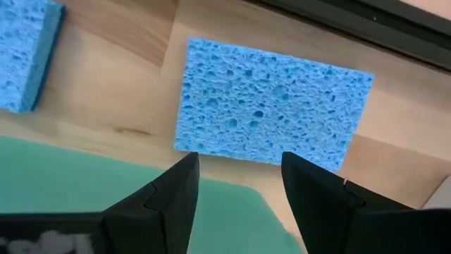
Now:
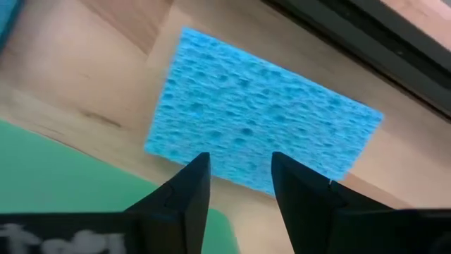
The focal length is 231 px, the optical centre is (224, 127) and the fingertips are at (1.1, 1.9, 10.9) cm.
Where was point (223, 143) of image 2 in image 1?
[240, 128]
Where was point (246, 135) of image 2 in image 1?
[259, 117]
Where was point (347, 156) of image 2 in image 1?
[351, 117]
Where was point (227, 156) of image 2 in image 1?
[246, 140]
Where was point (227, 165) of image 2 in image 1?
[247, 147]
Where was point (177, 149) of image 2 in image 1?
[202, 142]
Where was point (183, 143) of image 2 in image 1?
[206, 136]
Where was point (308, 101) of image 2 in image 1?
[305, 77]
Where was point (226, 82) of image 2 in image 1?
[232, 75]
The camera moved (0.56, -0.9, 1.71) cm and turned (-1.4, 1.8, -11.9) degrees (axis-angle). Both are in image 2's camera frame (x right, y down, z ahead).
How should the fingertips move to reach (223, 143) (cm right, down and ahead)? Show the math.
Same point in image 1: (240, 128)
Lens distortion: small
Without the rotation = (240, 128) rotated by (1.4, -1.8, 11.9) degrees = (233, 125)
Disparity in y = 125 - 143 = -18 px
Pixels from centre = 125 - 127 = -2 px
Depth = (focal length * move down - pixels from centre * move ahead) / disparity = (231 * (-0.9) - (-2) * 1.71) / (-18) = (-207.9 - (-3.42)) / (-18) = -204.48 / (-18) = 11.4 cm
Right of the camera = (x - centre x) * depth / focal length = (223 - 224) * 11.4 / 231 = 0.0 cm
Down from the camera = (y - centre y) * depth / focal length = (143 - 127) * 11.4 / 231 = 0.8 cm
From the fingertips = (right, down, depth) - fingertips = (0.0, 0.8, 11.4) - (1.1, 1.9, 10.9) = (-1.1, -1.1, 0.5) cm
Between the fingers? maybe
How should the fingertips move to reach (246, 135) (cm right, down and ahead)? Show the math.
Same point in image 1: (259, 117)
Lens distortion: small
Without the rotation = (259, 117) rotated by (1.4, -1.8, 11.9) degrees = (254, 118)
Disparity in y = 118 - 135 = -17 px
Pixels from centre = 118 - 127 = -9 px
Depth = (focal length * move down - pixels from centre * move ahead) / disparity = (231 * (-0.9) - (-9) * 1.71) / (-17) = (-207.9 - (-15.39)) / (-17) = -192.51 / (-17) = 11.3 cm
Right of the camera = (x - centre x) * depth / focal length = (246 - 224) * 11.3 / 231 = 1.1 cm
Down from the camera = (y - centre y) * depth / focal length = (135 - 127) * 11.3 / 231 = 0.4 cm
From the fingertips = (right, down, depth) - fingertips = (1.1, 0.4, 11.3) - (1.1, 1.9, 10.9) = (0.0, -1.5, 0.4) cm
Between the fingers? maybe
